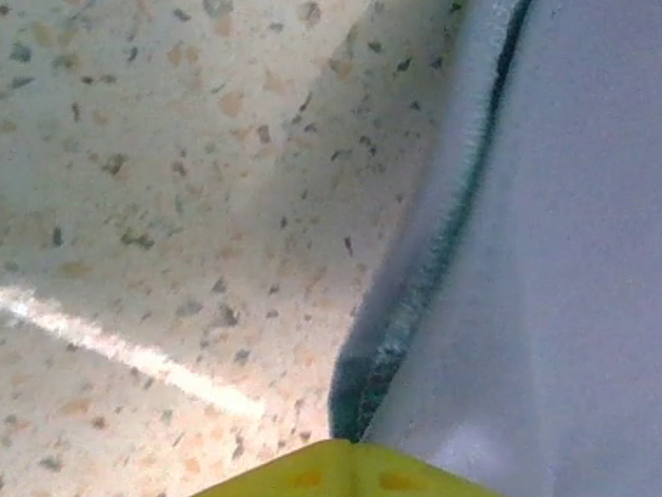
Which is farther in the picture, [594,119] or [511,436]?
[511,436]

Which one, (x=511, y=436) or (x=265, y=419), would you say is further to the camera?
(x=511, y=436)

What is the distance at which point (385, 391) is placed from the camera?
0.121 m

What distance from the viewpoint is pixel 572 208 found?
0.447 feet

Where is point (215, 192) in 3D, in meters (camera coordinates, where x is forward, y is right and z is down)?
(0.108, -0.018, -0.009)

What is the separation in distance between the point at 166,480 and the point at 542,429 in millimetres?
87

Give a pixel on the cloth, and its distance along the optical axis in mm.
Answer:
[654,304], 159 mm

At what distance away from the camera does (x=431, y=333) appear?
125 mm

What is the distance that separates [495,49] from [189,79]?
5.1 cm

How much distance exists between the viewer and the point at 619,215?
14.2 cm

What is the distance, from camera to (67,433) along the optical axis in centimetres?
11.7

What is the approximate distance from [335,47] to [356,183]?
0.077 ft

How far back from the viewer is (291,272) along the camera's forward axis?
11.9 centimetres

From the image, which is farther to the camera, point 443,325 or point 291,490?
point 443,325

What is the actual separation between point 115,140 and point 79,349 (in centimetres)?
3.6

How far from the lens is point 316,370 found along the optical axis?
0.131m

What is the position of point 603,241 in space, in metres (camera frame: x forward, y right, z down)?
(0.144, 0.058, -0.002)

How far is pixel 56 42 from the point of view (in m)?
0.090
